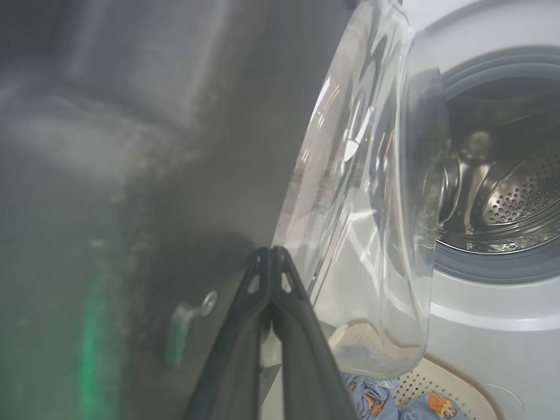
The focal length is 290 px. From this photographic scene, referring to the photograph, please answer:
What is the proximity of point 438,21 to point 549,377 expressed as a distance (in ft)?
1.782

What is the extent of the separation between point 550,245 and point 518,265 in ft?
0.163

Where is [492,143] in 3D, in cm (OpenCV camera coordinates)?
(30.1, -9.4, 40.0)

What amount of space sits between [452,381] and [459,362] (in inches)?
1.49

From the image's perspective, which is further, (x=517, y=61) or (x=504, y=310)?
(x=504, y=310)

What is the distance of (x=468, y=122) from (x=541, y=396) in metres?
0.456

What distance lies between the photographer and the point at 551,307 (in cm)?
39.9

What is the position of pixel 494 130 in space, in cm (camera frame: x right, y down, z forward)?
(29.5, -10.9, 38.7)

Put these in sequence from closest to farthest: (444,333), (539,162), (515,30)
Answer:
(515,30), (539,162), (444,333)

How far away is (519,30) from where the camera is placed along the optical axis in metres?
0.304

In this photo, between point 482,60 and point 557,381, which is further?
point 557,381

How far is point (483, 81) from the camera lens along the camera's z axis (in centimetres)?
34.2

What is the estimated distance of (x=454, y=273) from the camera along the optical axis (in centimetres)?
46.3

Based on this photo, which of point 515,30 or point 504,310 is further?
point 504,310

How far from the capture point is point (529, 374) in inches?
17.46

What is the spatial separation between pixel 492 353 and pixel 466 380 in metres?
0.069

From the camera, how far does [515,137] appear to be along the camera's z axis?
1.258ft

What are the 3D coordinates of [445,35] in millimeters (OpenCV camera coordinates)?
(202, -212, 338)

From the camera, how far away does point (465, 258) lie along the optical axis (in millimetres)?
447

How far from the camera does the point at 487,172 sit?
1.406 feet

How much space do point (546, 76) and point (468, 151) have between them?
12.9 cm

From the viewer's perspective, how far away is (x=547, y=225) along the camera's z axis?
1.318 feet

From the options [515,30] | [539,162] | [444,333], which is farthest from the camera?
[444,333]
